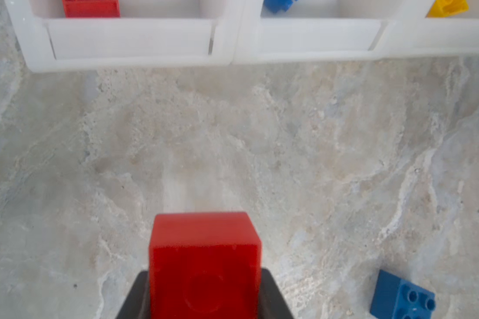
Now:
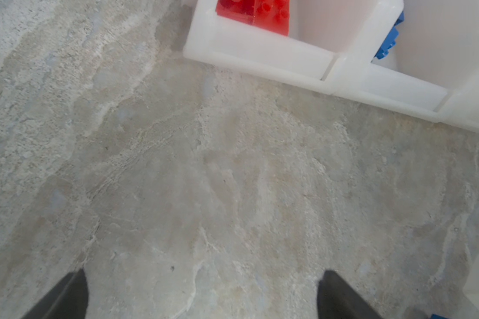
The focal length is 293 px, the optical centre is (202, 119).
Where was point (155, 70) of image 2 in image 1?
[23, 87]
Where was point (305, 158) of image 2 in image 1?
[219, 138]
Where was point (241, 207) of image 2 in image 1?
[146, 209]
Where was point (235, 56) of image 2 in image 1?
[89, 57]
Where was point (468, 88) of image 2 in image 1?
[405, 13]
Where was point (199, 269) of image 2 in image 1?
[105, 280]
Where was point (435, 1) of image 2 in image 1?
out of view
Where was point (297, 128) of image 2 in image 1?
[207, 107]
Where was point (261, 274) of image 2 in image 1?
hidden
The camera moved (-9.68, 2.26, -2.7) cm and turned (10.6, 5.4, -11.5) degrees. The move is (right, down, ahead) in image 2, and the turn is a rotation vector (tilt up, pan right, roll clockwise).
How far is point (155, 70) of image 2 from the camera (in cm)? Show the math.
Match in image 1: (23, 87)
Lens distortion: small
With the camera's turn undone = (23, 87) rotated by (-10.6, -5.4, 11.5) degrees = (-9, 101)
Disparity in x = -9 - 155 = -164 px
Pixels from centre = -9 - 202 = -211 px
Depth = (focal length * move right - pixels from centre * move ahead) / disparity = (293 * (-9.68) - (-211) * (-2.7)) / (-164) = (-2836.24 - 569.7) / (-164) = -3405.94 / (-164) = 20.8 cm
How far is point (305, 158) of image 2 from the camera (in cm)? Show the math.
Match in image 1: (219, 138)
Lens distortion: small
With the camera's turn undone = (219, 138) rotated by (-10.6, -5.4, 11.5) degrees = (182, 194)
Disparity in x = 182 - 305 = -123 px
Pixels from centre = 182 - 202 = -20 px
Depth = (focal length * move right - pixels from centre * move ahead) / disparity = (293 * (-9.68) - (-20) * (-2.7)) / (-123) = (-2836.24 - 54) / (-123) = -2890.24 / (-123) = 23.5 cm
